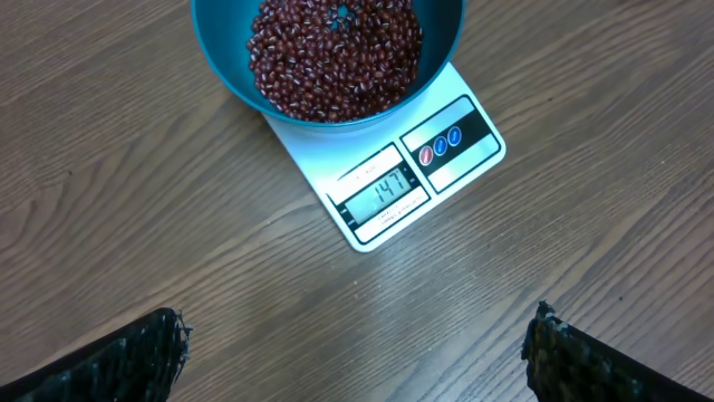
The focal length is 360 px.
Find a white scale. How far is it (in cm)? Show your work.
Position in the image: (385, 169)
Edge pixels: (313, 187), (466, 84)
Apparent size = sqrt((466 - 313)**2 + (187 - 84)**2) = 184 px
Real size ~ 15.1 cm
Distance = focal length * real size / apparent size = 360 * 15.1 / 184 = 29.5 cm
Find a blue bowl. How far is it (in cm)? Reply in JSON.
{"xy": [224, 17], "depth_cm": 24.6}
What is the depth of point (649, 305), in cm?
29.9
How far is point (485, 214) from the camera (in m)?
0.31
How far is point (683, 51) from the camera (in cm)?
32.7
